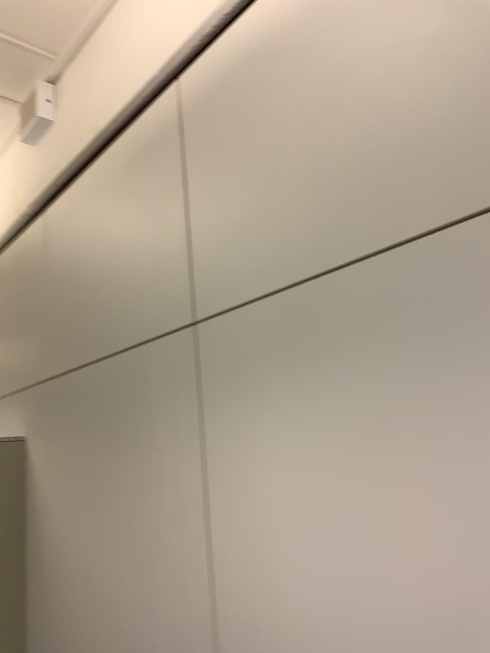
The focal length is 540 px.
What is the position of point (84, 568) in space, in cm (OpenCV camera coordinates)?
(-61, 95, 207)

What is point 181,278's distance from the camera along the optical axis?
5.69ft

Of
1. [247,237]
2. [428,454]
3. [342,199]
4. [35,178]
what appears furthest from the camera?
[35,178]

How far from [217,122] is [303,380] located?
87 cm

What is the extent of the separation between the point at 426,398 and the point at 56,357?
187cm

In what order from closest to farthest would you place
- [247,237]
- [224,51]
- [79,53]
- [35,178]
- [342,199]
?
[342,199] < [247,237] < [224,51] < [79,53] < [35,178]

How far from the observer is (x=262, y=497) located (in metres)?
1.36

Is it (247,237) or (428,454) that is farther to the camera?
(247,237)

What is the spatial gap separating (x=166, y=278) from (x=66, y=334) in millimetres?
818

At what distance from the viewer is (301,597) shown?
123cm

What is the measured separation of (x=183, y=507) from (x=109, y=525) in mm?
486

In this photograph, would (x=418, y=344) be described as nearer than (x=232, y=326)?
Yes

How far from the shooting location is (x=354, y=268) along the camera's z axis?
119cm

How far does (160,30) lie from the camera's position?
1947 mm

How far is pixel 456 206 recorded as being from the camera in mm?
1021

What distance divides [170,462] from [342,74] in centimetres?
119

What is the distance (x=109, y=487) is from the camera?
1977mm

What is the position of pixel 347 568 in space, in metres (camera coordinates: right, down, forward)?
(0.22, 0.52, 1.13)

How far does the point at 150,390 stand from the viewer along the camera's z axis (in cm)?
182

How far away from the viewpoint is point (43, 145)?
9.37 feet

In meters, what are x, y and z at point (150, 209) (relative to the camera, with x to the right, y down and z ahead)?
(-0.33, -0.39, 1.93)

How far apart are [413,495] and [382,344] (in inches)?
11.6

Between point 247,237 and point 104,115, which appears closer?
point 247,237
